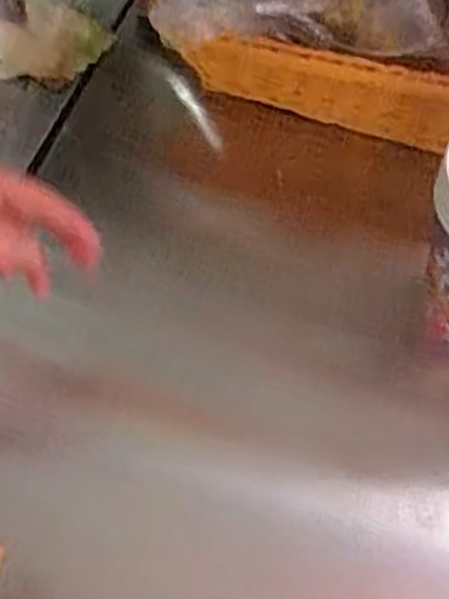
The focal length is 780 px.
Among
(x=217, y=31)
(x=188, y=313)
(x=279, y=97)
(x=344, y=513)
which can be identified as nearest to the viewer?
(x=217, y=31)

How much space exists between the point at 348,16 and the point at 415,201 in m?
0.154

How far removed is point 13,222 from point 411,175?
33.2 centimetres

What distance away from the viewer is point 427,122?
21.34 inches

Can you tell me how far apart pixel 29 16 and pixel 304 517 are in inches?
71.33

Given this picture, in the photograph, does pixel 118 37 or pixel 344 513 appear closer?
pixel 118 37

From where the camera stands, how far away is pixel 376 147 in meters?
0.589

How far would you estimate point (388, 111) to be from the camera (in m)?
0.548

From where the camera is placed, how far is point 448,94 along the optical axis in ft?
1.662

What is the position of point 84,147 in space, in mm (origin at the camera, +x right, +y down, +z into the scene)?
(-125, -137, 695)

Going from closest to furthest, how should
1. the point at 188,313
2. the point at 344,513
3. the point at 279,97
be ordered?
1. the point at 279,97
2. the point at 188,313
3. the point at 344,513

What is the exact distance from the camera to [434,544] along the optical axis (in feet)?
6.316

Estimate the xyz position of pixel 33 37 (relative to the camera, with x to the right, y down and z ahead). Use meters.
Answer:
(-0.152, -0.208, 0.612)

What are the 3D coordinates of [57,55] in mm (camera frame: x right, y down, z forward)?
(-133, -195, 614)

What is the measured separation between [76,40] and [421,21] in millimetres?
273

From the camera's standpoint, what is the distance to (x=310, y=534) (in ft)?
7.279

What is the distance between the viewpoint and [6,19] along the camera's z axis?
61.1cm

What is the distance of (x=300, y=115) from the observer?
58.7 centimetres

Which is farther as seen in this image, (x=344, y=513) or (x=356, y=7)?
(x=344, y=513)

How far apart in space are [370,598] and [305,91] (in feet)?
6.867

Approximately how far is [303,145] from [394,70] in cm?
11.7

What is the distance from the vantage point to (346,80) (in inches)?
20.75

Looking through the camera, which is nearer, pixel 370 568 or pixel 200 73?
pixel 200 73
